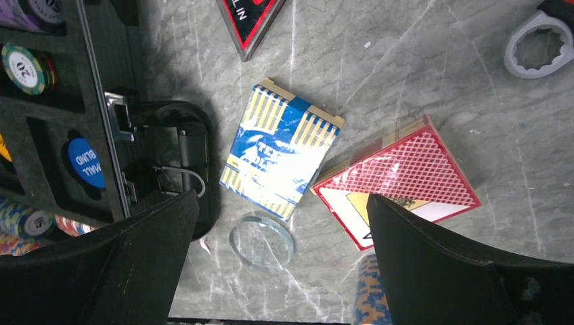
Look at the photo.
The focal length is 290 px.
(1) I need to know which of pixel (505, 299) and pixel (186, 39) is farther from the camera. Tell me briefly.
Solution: Between pixel (505, 299) and pixel (186, 39), the one lying at greater depth is pixel (186, 39).
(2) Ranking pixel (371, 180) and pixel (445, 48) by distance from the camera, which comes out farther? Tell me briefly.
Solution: Ranking pixel (371, 180) and pixel (445, 48) by depth, the farther comes out as pixel (371, 180).
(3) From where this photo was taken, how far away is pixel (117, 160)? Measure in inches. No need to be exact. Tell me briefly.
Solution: Measured from the camera, pixel (117, 160) is 9 inches away.
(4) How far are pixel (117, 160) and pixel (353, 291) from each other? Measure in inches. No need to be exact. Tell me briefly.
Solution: Pixel (117, 160) and pixel (353, 291) sit about 9 inches from each other.
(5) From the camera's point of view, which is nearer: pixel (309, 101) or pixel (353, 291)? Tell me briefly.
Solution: Of the two, pixel (309, 101) and pixel (353, 291), the one nearest the camera is pixel (309, 101).
